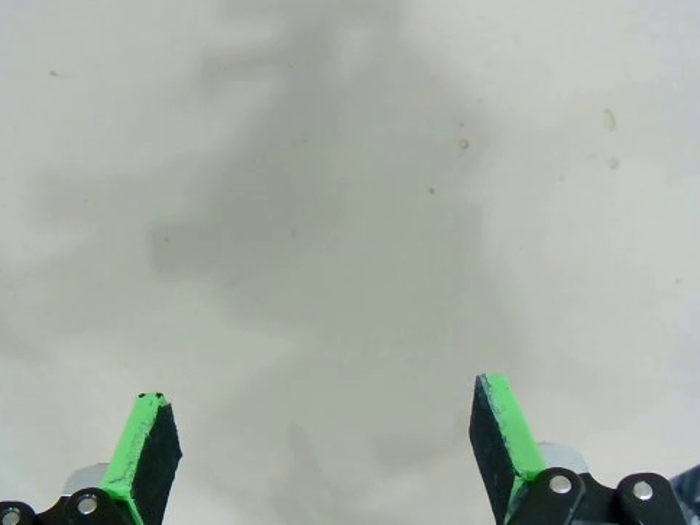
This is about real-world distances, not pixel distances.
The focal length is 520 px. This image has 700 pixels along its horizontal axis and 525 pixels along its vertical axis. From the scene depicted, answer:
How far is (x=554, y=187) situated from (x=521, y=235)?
0.029 m

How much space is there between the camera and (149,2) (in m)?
0.200

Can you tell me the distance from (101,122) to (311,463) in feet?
0.731

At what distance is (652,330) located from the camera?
0.924 ft

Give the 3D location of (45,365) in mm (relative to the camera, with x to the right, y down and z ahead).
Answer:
(-175, 59, 263)

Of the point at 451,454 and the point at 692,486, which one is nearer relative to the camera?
the point at 451,454

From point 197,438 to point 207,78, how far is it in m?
0.200

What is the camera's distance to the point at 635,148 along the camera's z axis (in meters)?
0.240

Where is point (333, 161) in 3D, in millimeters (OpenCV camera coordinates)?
(-7, -46, 234)

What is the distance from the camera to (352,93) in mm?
223

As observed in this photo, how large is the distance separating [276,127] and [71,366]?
6.95 inches

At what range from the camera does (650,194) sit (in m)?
0.249

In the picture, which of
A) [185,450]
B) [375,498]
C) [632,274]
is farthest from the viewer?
[375,498]

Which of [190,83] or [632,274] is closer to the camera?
[190,83]

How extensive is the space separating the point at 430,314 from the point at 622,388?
0.145 meters

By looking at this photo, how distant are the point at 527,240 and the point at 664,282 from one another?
99 mm

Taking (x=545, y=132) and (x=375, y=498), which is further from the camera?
(x=375, y=498)

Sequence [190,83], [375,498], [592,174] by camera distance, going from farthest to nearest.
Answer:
[375,498], [592,174], [190,83]

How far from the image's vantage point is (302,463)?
29.8cm

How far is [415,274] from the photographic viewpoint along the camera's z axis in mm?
257

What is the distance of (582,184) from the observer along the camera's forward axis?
24.5 centimetres

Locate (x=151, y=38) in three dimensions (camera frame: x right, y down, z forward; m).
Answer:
(-0.086, -0.100, 0.206)

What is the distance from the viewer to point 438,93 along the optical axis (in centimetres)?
22.5
